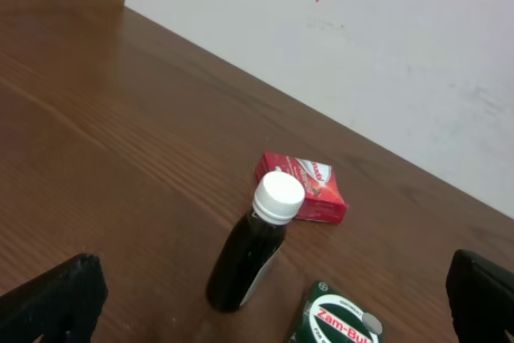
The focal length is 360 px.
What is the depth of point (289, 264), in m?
0.330
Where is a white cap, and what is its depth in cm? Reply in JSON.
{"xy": [278, 199], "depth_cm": 21.7}
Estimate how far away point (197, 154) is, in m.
0.411
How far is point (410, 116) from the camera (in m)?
0.588
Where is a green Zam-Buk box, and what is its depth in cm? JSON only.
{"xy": [335, 322], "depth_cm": 26.3}
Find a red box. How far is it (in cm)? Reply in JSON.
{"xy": [325, 207], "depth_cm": 37.6}
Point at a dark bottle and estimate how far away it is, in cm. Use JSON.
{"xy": [256, 238], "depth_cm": 22.9}
